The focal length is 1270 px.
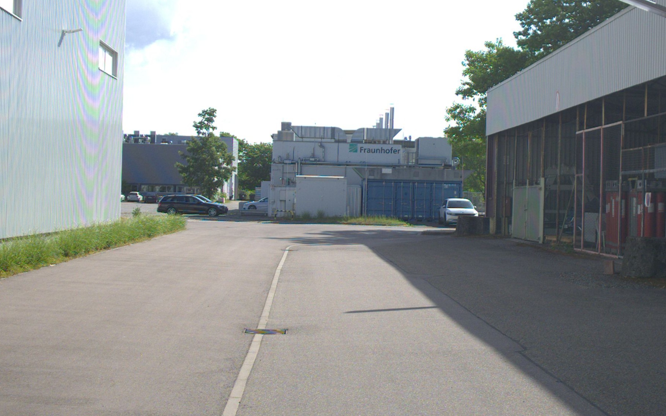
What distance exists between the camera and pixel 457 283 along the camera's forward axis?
22.1 meters

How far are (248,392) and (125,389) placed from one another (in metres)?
0.98

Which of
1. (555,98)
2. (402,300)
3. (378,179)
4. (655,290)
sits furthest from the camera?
(378,179)

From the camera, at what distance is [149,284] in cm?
2053

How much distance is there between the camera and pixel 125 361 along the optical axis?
11.6 m

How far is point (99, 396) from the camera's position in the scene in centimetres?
946

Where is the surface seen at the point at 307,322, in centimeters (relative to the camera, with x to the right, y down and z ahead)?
(-32, 143, 1591)

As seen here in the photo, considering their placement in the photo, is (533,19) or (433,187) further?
(433,187)

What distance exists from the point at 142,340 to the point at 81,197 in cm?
2668

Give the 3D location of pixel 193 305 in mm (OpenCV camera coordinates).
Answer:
(-1929, 1329, 17552)

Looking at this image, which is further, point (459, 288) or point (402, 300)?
point (459, 288)

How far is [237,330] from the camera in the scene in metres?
14.9

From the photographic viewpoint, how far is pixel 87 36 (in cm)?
3958

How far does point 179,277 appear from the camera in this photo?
22.6 metres

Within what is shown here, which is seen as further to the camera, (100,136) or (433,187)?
(433,187)

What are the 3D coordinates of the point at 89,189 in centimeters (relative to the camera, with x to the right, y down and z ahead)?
(-777, -58, 4050)

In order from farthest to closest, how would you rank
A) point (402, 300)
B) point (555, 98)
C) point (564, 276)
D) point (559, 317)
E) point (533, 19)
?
point (533, 19), point (555, 98), point (564, 276), point (402, 300), point (559, 317)

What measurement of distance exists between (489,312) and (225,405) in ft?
25.6

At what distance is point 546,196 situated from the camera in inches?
1604

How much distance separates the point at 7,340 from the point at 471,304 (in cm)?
741

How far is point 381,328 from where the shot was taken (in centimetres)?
1502

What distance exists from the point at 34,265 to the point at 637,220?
15306 mm

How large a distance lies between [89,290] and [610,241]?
54.1 feet
